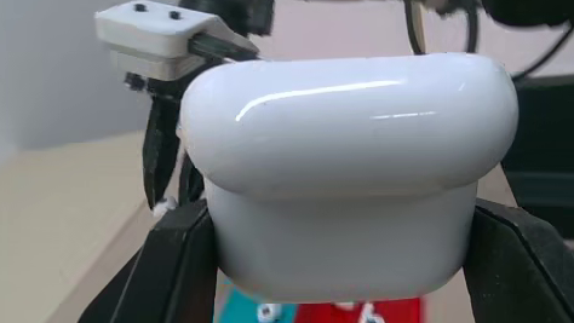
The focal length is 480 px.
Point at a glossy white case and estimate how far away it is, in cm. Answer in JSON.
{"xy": [342, 166], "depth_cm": 7.3}
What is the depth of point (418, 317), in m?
0.289
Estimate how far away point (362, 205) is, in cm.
8.4
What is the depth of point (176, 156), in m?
0.304
